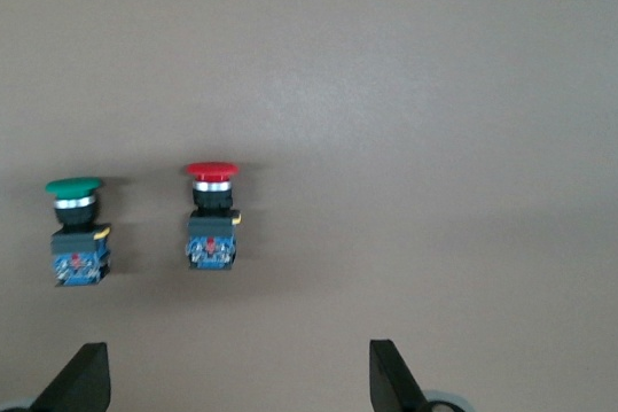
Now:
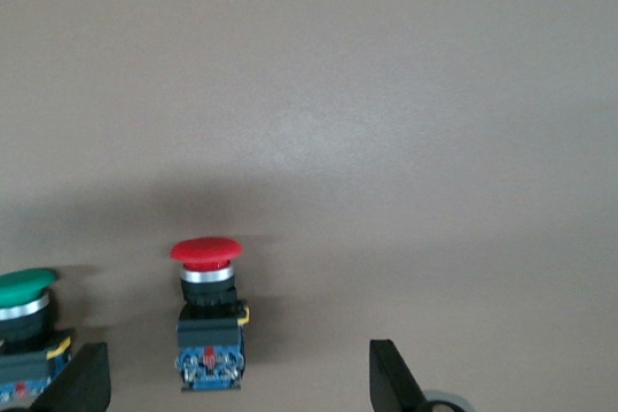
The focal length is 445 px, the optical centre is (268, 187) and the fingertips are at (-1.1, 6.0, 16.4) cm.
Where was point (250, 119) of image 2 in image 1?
[250, 76]
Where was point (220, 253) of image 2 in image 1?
[222, 170]
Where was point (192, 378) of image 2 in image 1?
[197, 259]
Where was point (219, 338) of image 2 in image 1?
[218, 231]
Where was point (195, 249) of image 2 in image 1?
[204, 167]
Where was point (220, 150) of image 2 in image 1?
[226, 97]
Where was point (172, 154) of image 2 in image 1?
[190, 98]
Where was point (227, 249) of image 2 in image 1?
[228, 169]
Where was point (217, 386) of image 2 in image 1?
[214, 266]
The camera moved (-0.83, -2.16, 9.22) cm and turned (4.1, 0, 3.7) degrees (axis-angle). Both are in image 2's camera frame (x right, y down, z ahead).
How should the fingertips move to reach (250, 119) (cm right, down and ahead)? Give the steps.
In image 1: (250, 76)
Lens distortion: small
Corrected for the turn = (250, 76) rotated by (-4.1, 0, -3.7) degrees = (244, 111)
Shift in y = 111 − 119 = -8 px, too small to triangulate
Estimated depth ≈ 26.1 cm
Right of the camera = (x − centre x) × depth / focal length = (250 − 268) × 26.1 / 445 = -1.1 cm
Down from the camera = (y − centre y) × depth / focal length = (119 − 187) × 26.1 / 445 = -4.0 cm
From the fingertips = (right, down, depth) − fingertips = (-1.1, -4.0, 26.1) − (-1.1, 6.0, 16.4) = (0.0, -10.0, 9.7) cm
Between the fingers? no
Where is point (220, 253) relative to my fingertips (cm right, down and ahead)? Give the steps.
In image 1: (222, 170)
Lens distortion: small
Corrected for the turn = (222, 170) rotated by (-4.1, 0, -3.7) degrees = (222, 205)
Shift in y = 205 − 253 = -48 px
Pixels from centre = 205 − 187 = 18 px
Depth = (focal length × move down − pixels from centre × move ahead) / shift = (445 × (-2.16) − 18 × 9.22) / (-48) = (-961.2 − 165.96) / (-48) = -1127.16 / (-48) = 23.5 cm
Right of the camera = (x − centre x) × depth / focal length = (220 − 268) × 23.5 / 445 = -2.5 cm
Down from the camera = (y − centre y) × depth / focal length = (253 − 187) × 23.5 / 445 = 3.5 cm
From the fingertips = (right, down, depth) − fingertips = (-2.5, 3.5, 23.5) − (-1.1, 6.0, 16.4) = (-1.4, -2.5, 7.1) cm
Between the fingers? no
